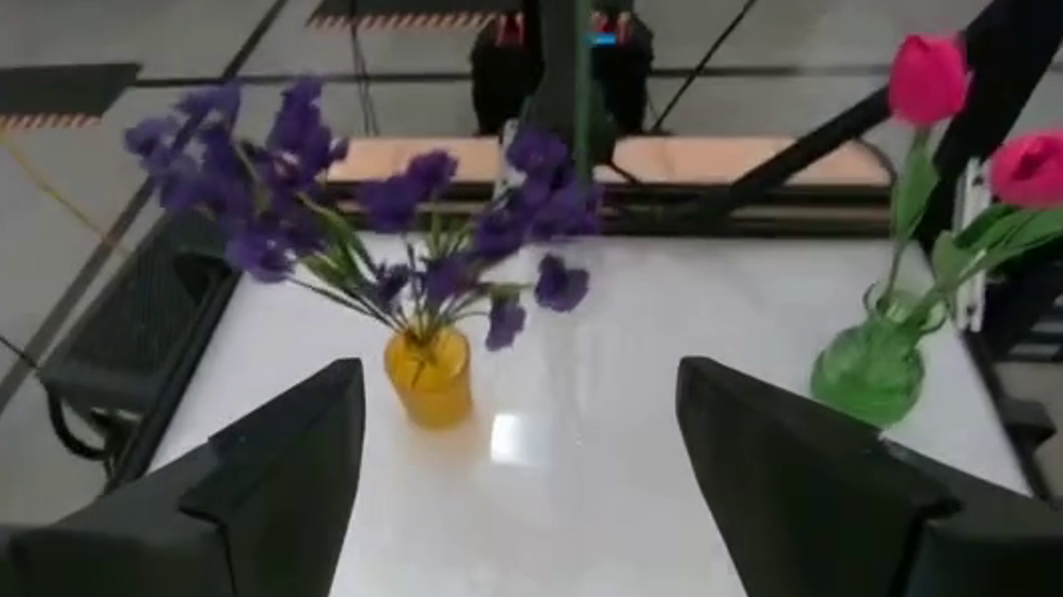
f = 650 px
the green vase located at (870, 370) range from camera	0.48m.
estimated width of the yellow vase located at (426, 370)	0.06m.
